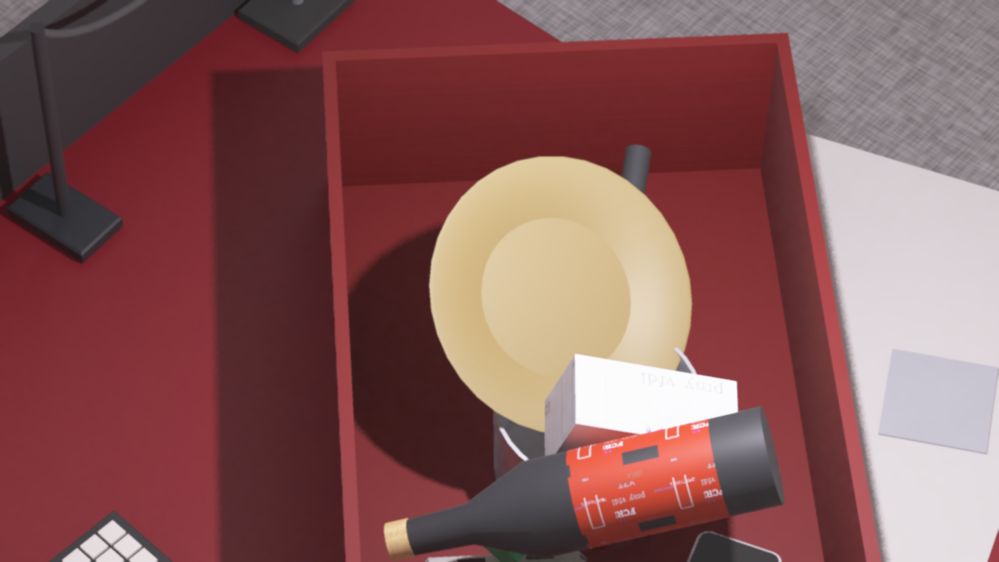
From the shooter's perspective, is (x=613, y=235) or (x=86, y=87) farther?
(x=86, y=87)

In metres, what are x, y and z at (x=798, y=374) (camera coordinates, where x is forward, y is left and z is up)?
(2.542, -0.253, -0.079)

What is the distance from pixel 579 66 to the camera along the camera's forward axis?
2.587 metres

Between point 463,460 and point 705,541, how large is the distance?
0.215m

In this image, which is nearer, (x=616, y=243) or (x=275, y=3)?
(x=616, y=243)

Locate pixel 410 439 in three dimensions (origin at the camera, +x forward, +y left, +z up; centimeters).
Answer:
(252.2, 7.4, -13.2)

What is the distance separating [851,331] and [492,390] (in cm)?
37.2

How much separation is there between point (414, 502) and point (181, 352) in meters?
0.254

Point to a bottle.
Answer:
(610,492)

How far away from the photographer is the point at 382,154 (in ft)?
8.727

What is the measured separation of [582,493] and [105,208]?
2.035 ft

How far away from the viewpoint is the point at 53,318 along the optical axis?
2598mm

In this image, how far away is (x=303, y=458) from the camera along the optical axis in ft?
8.242

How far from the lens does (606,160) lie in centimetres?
268.8

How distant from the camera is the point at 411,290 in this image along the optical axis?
261.9 centimetres

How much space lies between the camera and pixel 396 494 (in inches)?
97.93

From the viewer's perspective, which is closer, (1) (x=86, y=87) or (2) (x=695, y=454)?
(2) (x=695, y=454)

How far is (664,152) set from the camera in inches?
105.70
